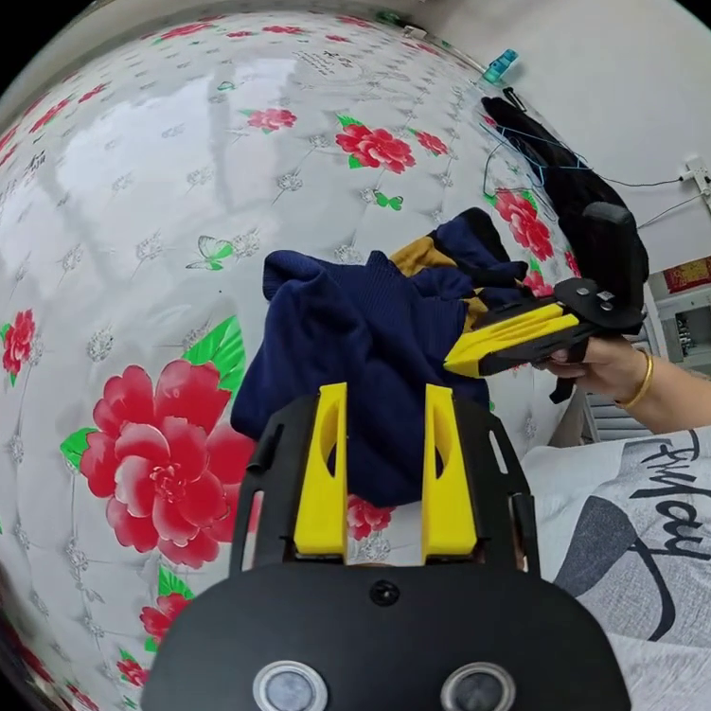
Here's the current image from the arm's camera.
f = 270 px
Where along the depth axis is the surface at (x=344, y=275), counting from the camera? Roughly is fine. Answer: 28 centimetres or so.
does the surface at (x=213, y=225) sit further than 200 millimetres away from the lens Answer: yep
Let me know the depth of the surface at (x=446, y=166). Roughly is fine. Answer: Close to 52 centimetres.
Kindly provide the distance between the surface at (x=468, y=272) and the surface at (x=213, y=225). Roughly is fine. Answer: Looks like 38 centimetres.
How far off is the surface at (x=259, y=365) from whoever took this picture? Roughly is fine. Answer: Depth: 26 centimetres.
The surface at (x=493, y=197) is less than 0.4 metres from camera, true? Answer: nope
